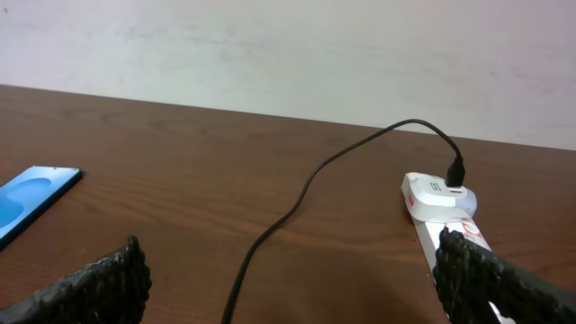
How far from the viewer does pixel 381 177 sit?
439 millimetres

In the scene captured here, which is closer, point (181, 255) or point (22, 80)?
point (181, 255)

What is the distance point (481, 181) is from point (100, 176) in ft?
1.841

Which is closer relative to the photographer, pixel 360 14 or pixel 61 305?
pixel 61 305

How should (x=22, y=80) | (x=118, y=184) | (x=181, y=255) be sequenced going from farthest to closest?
1. (x=22, y=80)
2. (x=118, y=184)
3. (x=181, y=255)

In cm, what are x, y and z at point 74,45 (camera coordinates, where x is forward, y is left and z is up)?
(61.4, 44.8, 24.5)

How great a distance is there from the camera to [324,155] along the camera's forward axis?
490 millimetres

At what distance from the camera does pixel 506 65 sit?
1.699 ft

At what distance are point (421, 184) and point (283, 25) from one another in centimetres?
38.1

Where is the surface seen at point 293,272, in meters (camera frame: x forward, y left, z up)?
(0.288, -0.009, -0.110)

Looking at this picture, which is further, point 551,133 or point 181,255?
point 551,133

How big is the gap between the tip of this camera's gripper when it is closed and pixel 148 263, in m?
0.244

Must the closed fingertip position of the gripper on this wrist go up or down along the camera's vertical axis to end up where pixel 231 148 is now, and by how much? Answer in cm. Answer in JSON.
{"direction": "up", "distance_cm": 5.4}

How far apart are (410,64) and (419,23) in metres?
0.069

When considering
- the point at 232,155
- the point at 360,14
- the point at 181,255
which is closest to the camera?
the point at 181,255

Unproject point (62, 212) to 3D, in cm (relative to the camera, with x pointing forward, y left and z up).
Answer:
(34.0, 26.2, -6.1)

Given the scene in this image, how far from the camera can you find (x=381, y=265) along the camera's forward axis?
0.300m

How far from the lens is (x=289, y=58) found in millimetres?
565

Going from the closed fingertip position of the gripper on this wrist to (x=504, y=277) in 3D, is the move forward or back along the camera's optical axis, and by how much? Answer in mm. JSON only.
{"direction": "back", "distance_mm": 28}

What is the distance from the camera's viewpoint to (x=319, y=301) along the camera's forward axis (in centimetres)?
26.3

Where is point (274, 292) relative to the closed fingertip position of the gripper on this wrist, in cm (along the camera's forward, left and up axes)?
(17.2, 0.9, -8.6)

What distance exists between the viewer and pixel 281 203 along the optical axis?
1.232 ft

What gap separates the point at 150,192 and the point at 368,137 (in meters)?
0.386

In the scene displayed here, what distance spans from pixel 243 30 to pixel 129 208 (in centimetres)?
38.0

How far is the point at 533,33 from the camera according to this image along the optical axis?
19.27 inches

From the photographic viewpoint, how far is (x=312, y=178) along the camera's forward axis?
16.84 inches

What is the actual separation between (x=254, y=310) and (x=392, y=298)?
0.127 meters
